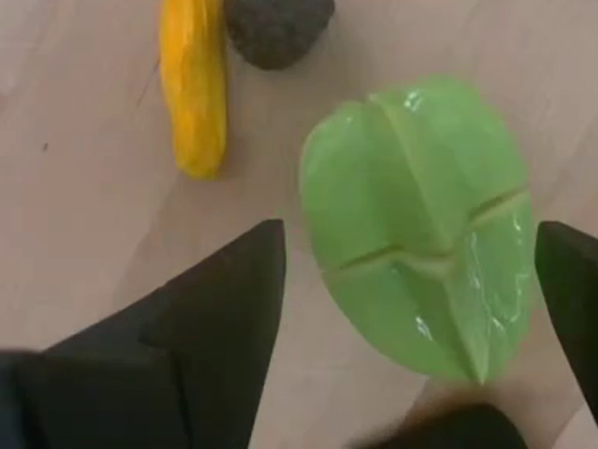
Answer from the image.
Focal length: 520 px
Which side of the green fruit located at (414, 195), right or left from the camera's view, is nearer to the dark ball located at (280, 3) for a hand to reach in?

Left.

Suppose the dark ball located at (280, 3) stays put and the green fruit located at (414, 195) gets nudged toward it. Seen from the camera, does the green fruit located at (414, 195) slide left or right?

Left.

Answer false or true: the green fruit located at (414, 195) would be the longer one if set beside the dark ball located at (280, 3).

True.

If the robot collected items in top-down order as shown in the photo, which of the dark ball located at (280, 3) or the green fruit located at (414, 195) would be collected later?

The green fruit.

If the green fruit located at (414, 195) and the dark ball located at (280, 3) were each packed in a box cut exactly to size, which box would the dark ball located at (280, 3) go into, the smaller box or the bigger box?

The smaller box.

